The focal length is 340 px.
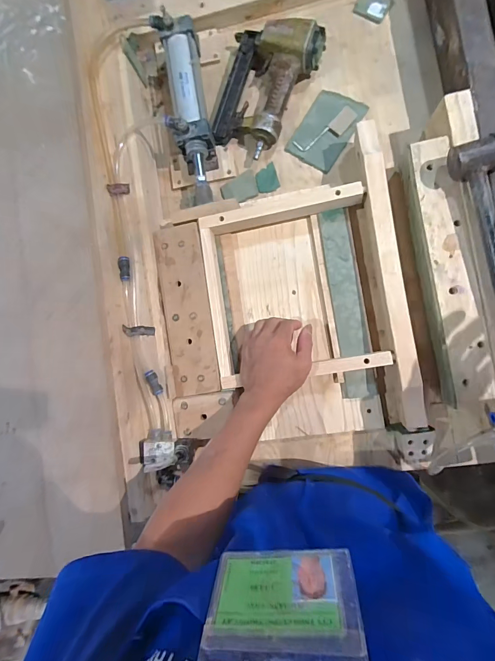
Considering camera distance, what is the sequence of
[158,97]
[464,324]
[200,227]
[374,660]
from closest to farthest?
[374,660]
[464,324]
[200,227]
[158,97]

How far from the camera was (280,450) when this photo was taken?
0.598 metres

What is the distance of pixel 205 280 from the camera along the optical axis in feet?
1.844

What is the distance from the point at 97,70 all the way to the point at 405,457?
0.828 m

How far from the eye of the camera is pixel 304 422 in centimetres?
58.0

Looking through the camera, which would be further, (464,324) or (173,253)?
(173,253)

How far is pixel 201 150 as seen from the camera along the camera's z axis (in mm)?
588

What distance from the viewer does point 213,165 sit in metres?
0.625

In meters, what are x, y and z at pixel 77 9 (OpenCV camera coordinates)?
(-0.288, -0.544, 0.570)

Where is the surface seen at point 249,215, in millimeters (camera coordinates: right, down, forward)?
(3, -191, 560)

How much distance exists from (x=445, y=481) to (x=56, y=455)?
58.03 inches

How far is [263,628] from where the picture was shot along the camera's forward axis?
216 millimetres

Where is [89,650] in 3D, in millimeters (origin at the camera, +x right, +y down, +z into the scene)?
(-118, 239, 251)

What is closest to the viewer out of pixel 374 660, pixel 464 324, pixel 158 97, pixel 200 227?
pixel 374 660

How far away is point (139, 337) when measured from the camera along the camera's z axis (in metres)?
0.550

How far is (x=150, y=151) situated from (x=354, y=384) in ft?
1.881

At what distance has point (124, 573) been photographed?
1.012 ft

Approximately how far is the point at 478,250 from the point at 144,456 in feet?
1.932

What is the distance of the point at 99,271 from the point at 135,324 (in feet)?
0.327

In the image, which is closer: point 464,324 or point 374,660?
point 374,660

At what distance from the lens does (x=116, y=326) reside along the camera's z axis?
0.530 metres

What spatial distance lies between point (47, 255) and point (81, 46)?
0.365 metres

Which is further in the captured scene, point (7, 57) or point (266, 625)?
point (7, 57)
